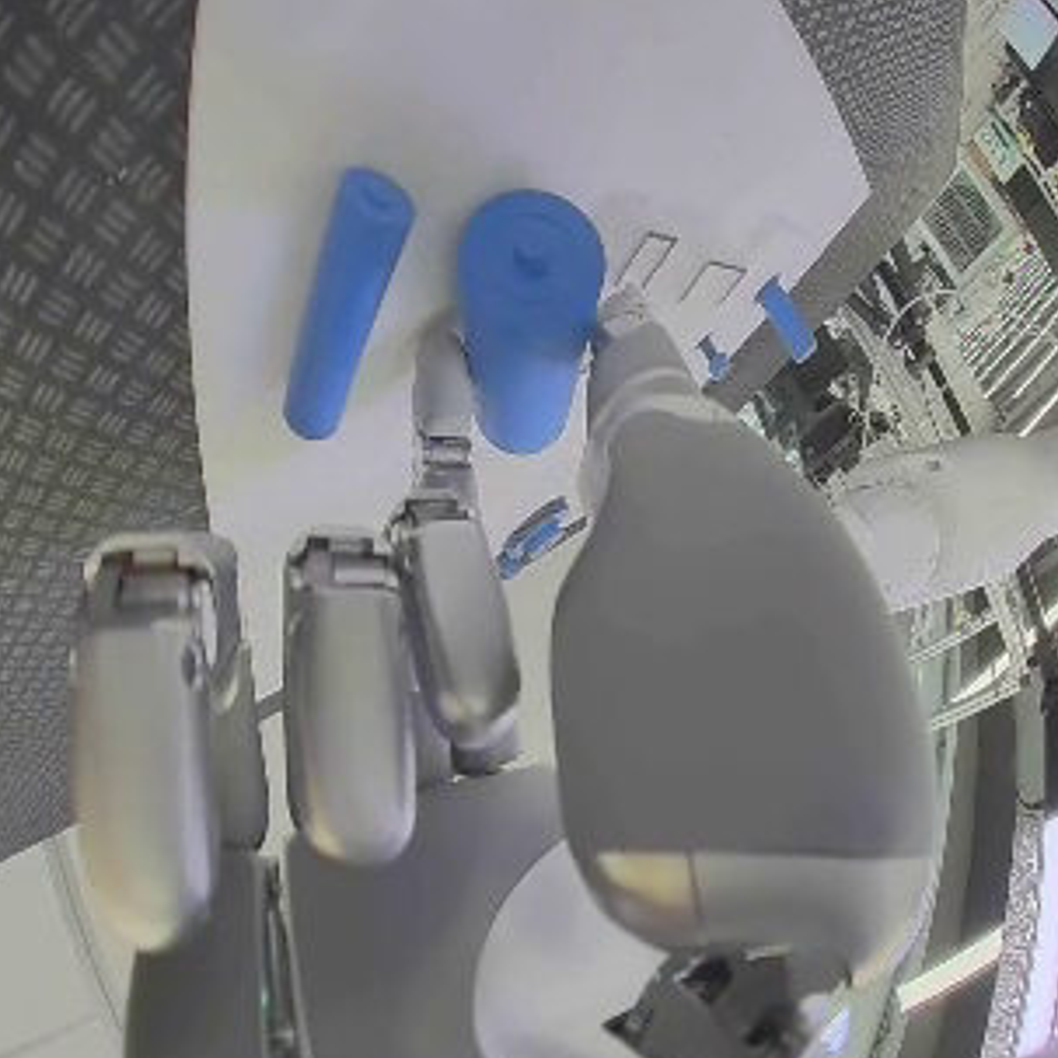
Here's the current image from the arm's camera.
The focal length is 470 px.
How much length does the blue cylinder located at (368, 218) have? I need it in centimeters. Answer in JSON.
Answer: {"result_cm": 5.0}
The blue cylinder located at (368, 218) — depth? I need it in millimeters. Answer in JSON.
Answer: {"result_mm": 72}
